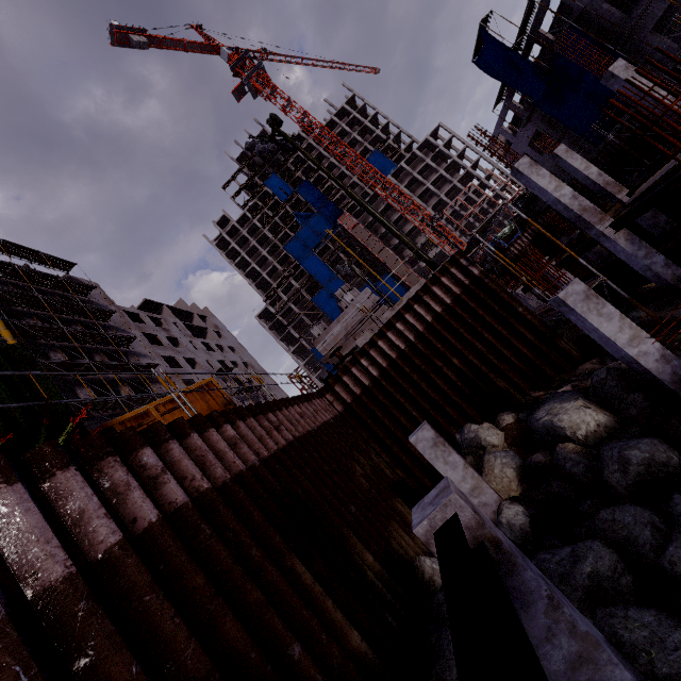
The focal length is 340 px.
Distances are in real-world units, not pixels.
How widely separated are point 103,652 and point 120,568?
2.12 feet

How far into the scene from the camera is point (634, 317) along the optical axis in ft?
39.7

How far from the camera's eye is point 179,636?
2932 mm

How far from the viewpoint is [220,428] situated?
20.2ft

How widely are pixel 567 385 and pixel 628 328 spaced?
3710 millimetres

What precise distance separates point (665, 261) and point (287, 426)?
1437 centimetres

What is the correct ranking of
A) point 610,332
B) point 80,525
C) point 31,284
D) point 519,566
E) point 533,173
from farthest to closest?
point 31,284, point 533,173, point 610,332, point 519,566, point 80,525

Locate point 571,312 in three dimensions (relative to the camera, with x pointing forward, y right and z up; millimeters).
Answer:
(8250, 5607, 683)

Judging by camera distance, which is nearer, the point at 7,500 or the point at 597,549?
the point at 7,500

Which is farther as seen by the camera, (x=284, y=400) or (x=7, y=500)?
(x=284, y=400)

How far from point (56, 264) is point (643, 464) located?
4868cm

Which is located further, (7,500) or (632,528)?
(632,528)

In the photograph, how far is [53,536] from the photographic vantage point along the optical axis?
9.17 ft

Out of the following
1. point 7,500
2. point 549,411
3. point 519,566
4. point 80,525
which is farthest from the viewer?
point 549,411

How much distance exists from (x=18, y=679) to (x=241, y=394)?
159ft

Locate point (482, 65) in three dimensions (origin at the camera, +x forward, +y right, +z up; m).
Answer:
(34.62, 14.45, 27.97)

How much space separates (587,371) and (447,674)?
9433mm

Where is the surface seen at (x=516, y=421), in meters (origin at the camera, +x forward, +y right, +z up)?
(11.09, 5.73, -2.65)

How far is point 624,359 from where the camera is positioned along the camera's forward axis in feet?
26.6

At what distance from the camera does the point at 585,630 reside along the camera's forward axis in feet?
10.6

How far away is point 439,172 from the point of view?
245 feet

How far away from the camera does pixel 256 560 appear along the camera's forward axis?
171 inches

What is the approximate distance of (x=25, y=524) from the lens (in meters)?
2.73
